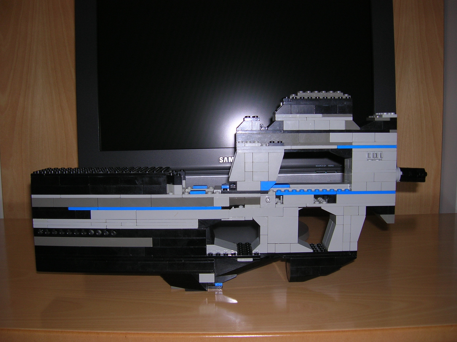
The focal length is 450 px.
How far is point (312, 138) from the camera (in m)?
0.462
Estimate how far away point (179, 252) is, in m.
0.464
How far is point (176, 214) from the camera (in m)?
0.458
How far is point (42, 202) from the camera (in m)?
0.458
